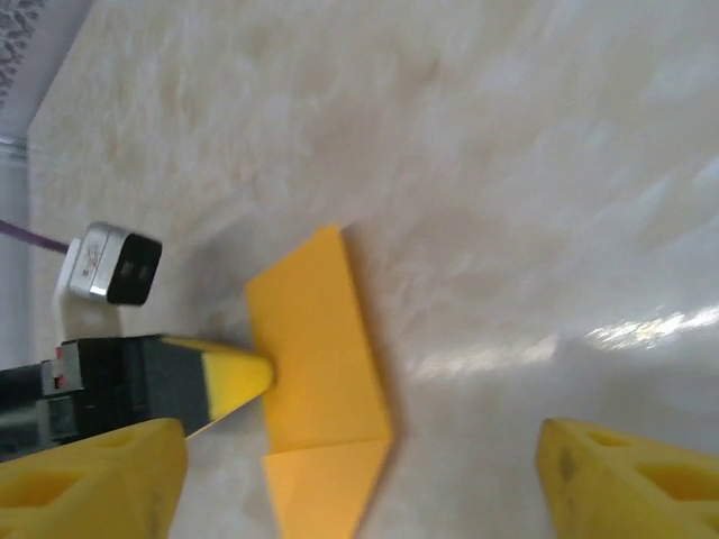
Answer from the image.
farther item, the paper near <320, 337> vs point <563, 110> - the paper near <320, 337>
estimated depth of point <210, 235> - 31.5 centimetres
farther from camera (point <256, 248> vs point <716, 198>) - point <256, 248>
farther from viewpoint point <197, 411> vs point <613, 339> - point <197, 411>
